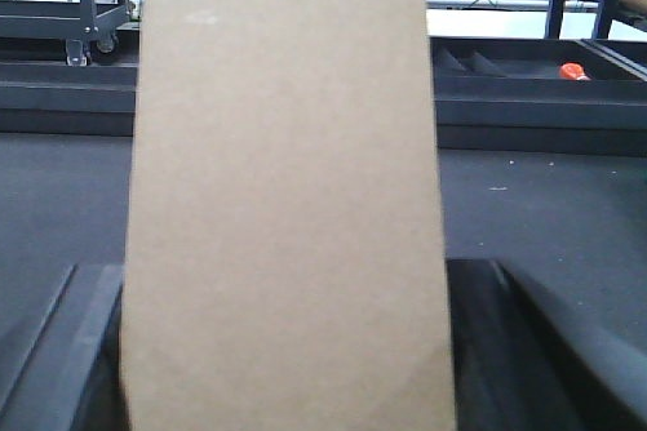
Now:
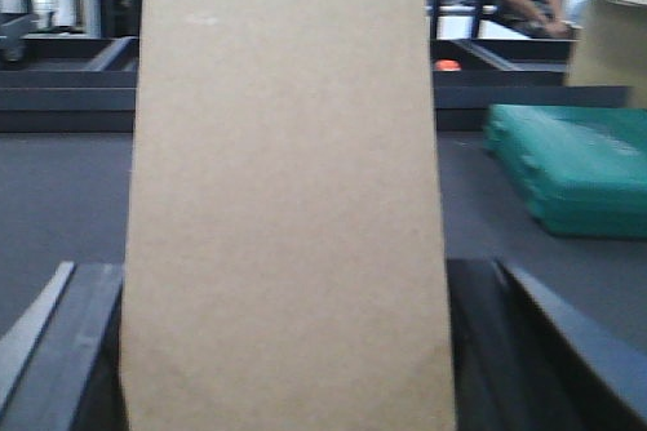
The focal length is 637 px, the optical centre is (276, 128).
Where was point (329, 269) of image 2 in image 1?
moved
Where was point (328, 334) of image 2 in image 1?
moved
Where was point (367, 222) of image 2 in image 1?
moved
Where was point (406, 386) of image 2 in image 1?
moved
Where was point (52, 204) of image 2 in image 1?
hidden
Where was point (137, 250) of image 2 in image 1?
on the gripper
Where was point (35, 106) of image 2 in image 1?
[126, 108]
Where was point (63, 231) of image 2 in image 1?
hidden
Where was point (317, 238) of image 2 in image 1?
moved
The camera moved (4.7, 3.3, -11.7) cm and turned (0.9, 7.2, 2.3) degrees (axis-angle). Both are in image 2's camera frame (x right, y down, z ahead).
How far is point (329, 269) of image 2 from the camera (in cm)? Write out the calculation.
Match in image 1: it moved, so can't triangulate
Depth ≈ 8.9 cm
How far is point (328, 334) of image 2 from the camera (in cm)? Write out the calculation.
Match in image 1: it moved, so can't triangulate
Depth ≈ 8.8 cm
